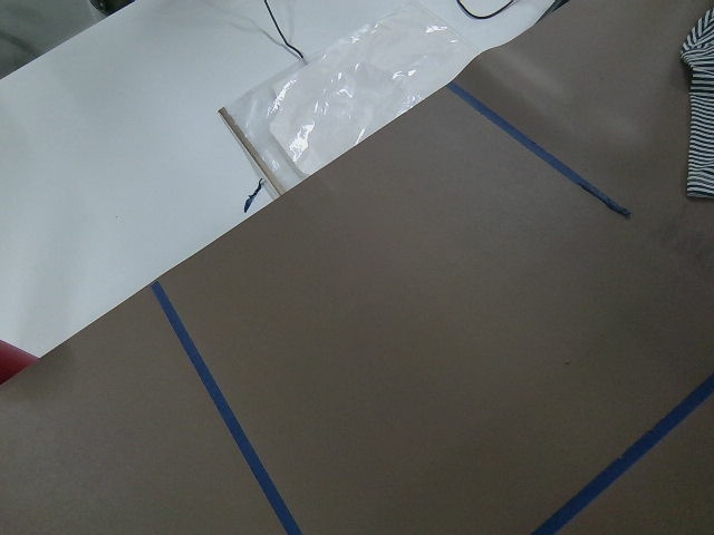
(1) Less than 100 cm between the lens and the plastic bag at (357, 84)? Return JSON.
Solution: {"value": true}
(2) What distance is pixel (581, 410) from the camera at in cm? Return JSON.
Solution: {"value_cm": 41.6}
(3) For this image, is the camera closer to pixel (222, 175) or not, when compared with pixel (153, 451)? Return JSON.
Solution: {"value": false}
